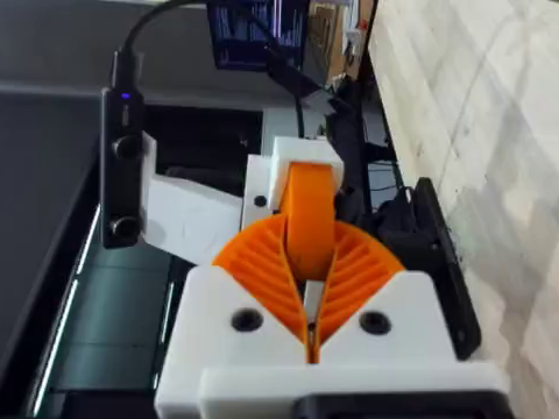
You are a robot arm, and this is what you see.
farther target (point (536,103), point (20,292)): Point (20,292).
farther target (point (136,399), point (195,127)): Point (195,127).
farther target (point (6,373), point (150,269)): Point (150,269).
estimated depth of point (264,116): 465 cm.
